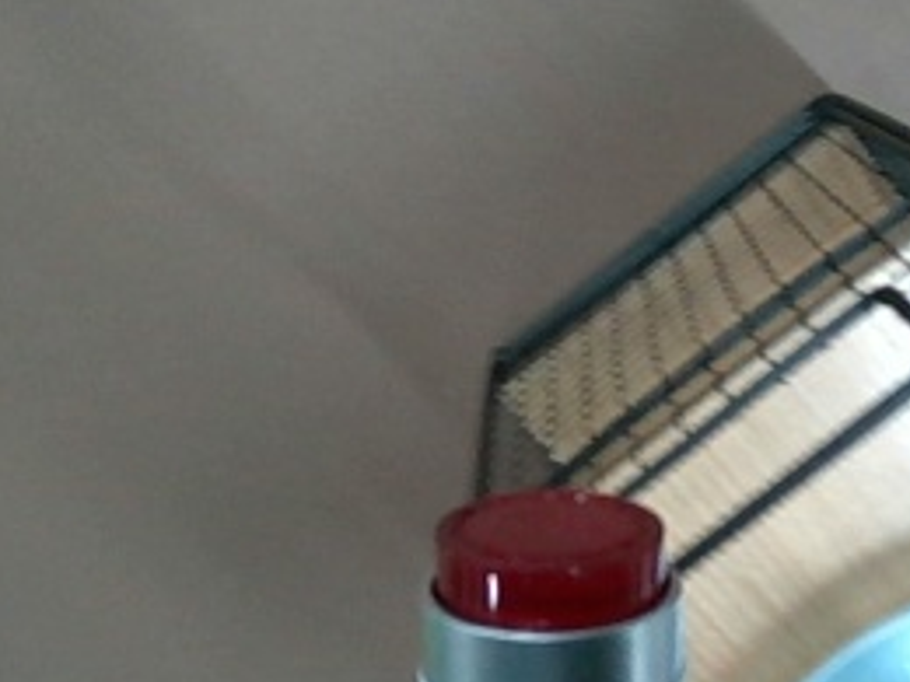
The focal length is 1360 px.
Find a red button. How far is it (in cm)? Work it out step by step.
Pixel: (565, 557)
Edges: (439, 559), (663, 559)
Span in the image = 663 − 439 = 224 px
Actual span ≈ 2.2 cm
Distance = focal length × actual span / span in the image = 1360 × 2.2 / 224 = 13.4 cm
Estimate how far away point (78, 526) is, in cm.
51.0
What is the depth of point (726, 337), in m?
0.35
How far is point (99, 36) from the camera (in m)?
0.45
